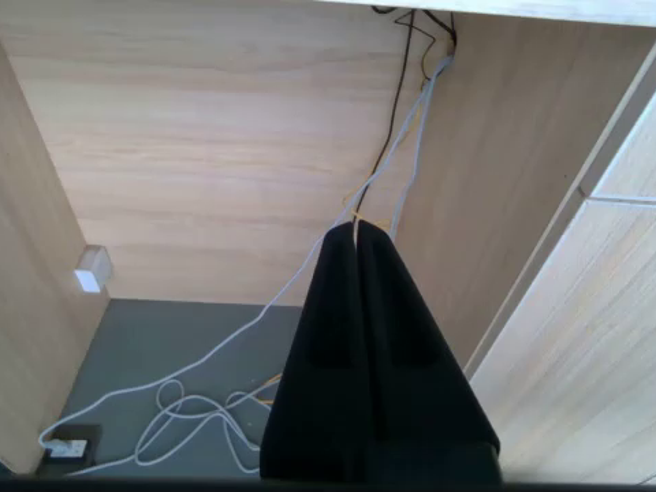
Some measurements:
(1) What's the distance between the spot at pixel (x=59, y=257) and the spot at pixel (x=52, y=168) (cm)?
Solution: 17.9 cm
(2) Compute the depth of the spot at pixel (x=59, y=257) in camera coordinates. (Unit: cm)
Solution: 92.3 cm
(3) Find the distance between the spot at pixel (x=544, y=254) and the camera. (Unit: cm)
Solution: 41.5 cm
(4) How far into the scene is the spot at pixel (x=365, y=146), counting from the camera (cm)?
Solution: 84.7 cm
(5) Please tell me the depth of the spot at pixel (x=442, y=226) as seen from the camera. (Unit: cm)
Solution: 67.3 cm
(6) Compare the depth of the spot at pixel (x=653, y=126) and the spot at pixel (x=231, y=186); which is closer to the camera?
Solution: the spot at pixel (x=653, y=126)
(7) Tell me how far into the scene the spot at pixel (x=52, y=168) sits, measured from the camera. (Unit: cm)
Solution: 88.2 cm
